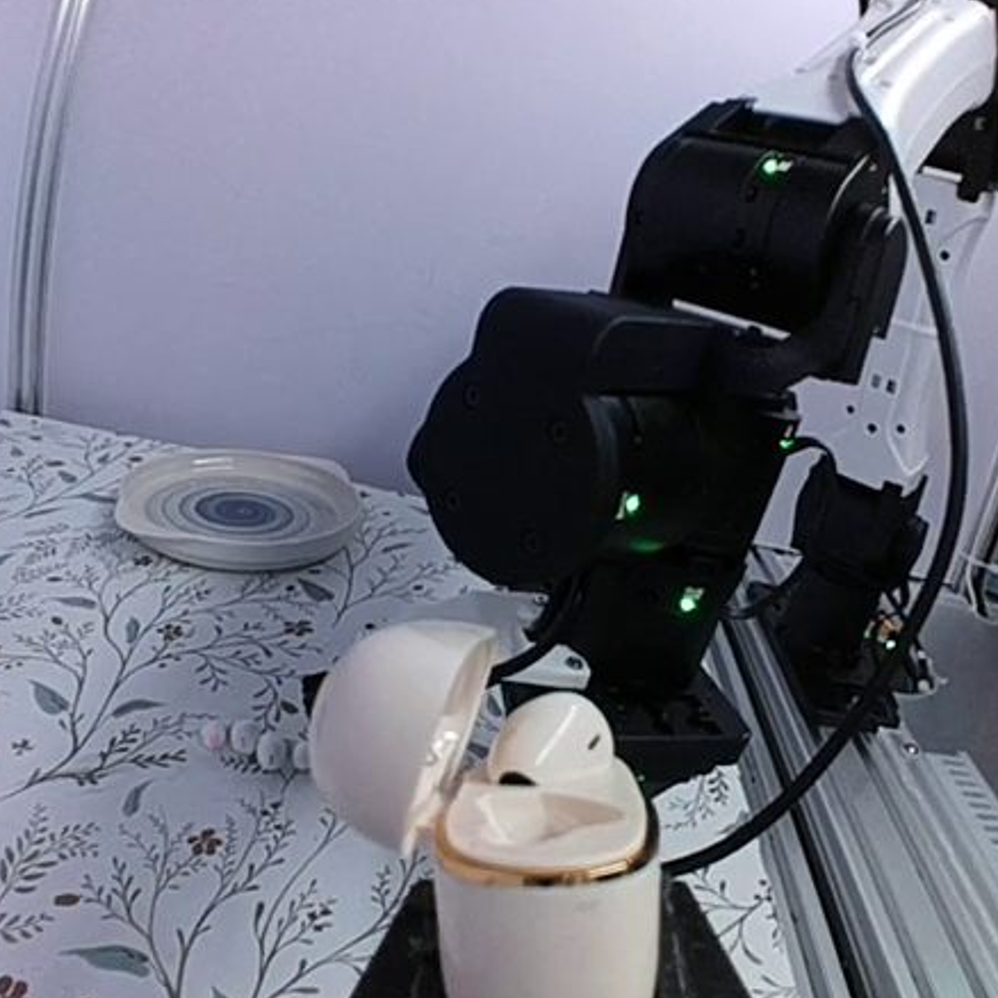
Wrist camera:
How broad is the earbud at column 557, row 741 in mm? 13 mm
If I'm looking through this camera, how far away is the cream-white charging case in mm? 61 mm
